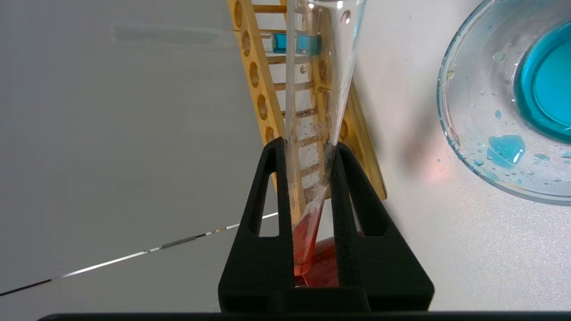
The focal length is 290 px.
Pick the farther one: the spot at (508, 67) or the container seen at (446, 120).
the container seen at (446, 120)
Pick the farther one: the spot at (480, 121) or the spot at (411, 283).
the spot at (480, 121)
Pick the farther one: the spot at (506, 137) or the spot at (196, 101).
the spot at (196, 101)
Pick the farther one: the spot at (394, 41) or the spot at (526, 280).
the spot at (394, 41)
